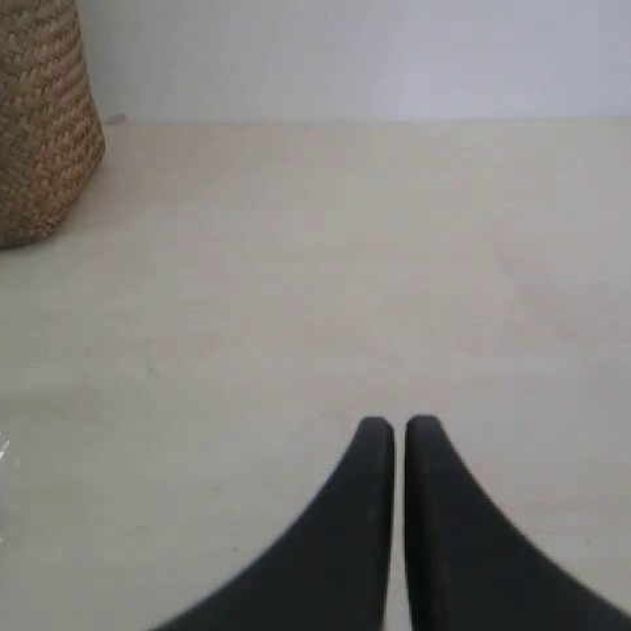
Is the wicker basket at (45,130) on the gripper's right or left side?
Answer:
Left
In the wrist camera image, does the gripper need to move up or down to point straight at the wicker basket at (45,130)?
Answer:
Up
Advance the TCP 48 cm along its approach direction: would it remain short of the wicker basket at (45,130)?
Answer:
No
